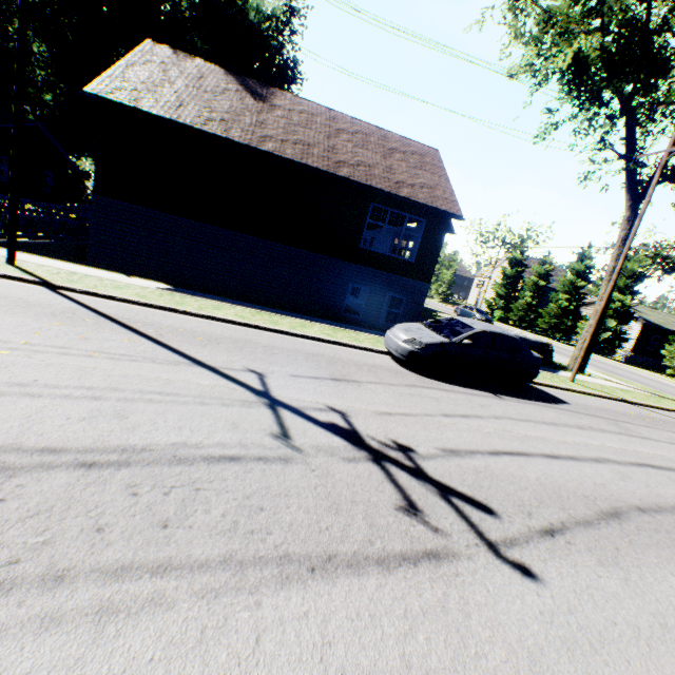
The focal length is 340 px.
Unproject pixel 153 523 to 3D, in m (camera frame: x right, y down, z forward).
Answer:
(-1.42, 1.44, 2.61)

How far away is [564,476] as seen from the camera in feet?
17.5

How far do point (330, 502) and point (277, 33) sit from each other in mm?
39390

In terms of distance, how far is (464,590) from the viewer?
2.78m

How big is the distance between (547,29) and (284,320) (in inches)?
722

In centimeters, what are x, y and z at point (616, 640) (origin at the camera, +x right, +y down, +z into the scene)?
(222, 241, 269)

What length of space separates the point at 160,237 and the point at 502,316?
47070 mm

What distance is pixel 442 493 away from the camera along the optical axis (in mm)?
4031

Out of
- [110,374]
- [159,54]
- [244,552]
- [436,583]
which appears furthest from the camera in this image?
[159,54]

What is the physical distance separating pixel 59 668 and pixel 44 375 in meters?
3.65

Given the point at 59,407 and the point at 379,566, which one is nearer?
the point at 379,566

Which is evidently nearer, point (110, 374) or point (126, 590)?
point (126, 590)

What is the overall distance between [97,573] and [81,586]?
0.10 metres

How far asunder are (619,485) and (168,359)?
778 cm

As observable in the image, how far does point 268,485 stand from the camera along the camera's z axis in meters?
3.35

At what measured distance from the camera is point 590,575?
10.9 ft

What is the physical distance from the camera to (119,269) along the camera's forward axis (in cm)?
1424

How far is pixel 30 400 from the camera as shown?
370 cm

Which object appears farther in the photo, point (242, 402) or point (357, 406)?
point (357, 406)

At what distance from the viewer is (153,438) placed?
11.8ft

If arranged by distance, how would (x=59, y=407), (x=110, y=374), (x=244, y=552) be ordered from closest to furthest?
(x=244, y=552)
(x=59, y=407)
(x=110, y=374)

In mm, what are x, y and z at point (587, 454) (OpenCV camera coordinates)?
(4850, 2257, 6535)

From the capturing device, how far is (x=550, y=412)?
28.7 ft
